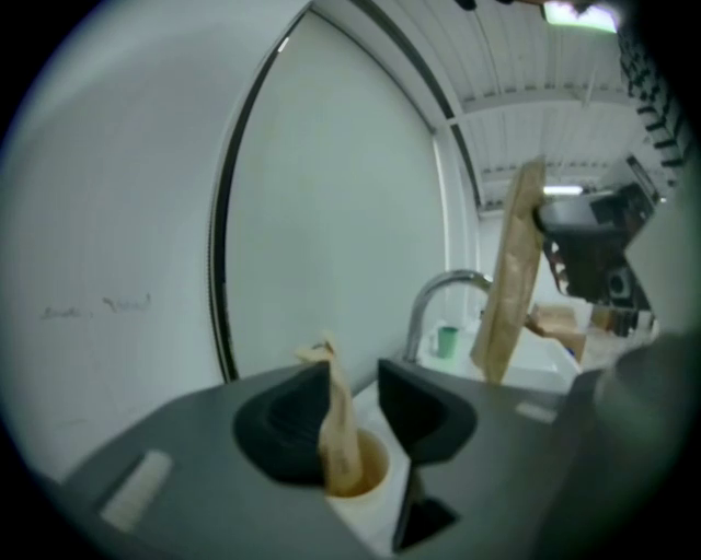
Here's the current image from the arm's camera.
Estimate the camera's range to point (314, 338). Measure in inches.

14.1 inches

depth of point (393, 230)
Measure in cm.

62.3 centimeters

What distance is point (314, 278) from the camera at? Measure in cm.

36.1 centimeters

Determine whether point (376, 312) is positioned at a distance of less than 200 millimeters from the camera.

No

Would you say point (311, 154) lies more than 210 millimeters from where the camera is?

Yes

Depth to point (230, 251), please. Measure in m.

0.236 meters

